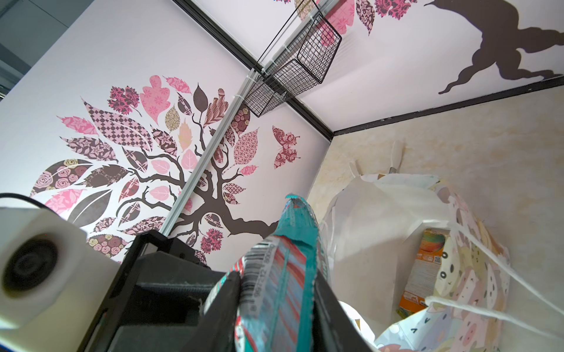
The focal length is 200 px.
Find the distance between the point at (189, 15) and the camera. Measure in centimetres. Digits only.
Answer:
70.6
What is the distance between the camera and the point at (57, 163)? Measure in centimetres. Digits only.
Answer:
55.1
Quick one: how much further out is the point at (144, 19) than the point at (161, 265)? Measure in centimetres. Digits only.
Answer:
52.1
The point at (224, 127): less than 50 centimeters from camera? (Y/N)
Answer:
N.
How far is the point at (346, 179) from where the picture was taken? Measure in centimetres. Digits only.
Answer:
71.9
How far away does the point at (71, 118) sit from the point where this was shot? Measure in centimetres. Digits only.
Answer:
56.5
